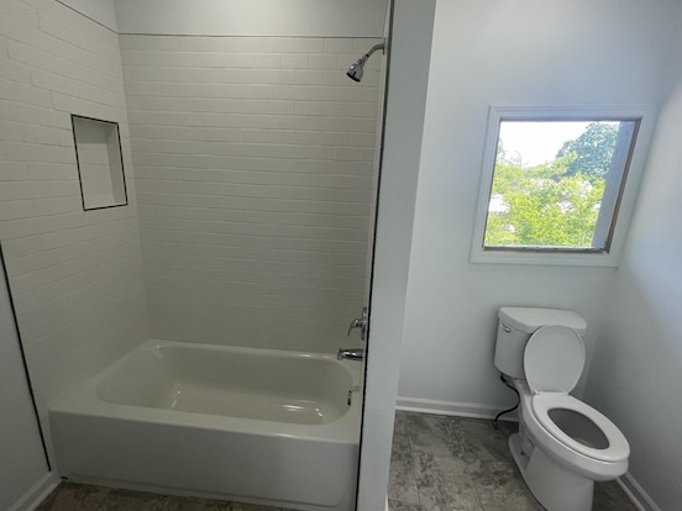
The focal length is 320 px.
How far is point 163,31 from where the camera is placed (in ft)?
5.64

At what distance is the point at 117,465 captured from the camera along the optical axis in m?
1.50

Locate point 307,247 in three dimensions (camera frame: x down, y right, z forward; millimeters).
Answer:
(-51, -209, 1961)

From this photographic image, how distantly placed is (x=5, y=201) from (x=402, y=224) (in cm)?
155

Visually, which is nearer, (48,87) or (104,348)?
(48,87)

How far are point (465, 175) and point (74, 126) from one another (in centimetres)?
203

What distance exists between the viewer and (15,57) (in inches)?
49.2

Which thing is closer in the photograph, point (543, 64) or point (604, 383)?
point (543, 64)

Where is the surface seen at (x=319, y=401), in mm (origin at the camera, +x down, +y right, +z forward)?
(941, -142, 2104)

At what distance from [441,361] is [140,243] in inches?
80.5

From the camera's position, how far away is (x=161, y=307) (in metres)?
2.14

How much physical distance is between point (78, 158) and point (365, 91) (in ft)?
4.95

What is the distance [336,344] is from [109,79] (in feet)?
6.55

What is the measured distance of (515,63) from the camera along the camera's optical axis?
5.26ft

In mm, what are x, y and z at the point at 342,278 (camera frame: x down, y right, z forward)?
(138, 9, 1999)

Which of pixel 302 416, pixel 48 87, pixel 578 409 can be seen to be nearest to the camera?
pixel 48 87

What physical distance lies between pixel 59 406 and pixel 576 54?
297 cm

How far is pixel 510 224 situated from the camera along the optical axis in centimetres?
186

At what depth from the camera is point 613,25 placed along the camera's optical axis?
1537mm

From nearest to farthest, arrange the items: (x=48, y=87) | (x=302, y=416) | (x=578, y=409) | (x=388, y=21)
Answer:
(x=388, y=21)
(x=48, y=87)
(x=578, y=409)
(x=302, y=416)

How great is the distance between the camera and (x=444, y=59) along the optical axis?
5.32ft

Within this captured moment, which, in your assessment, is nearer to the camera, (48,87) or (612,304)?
(48,87)

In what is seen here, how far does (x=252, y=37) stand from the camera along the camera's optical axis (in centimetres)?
170
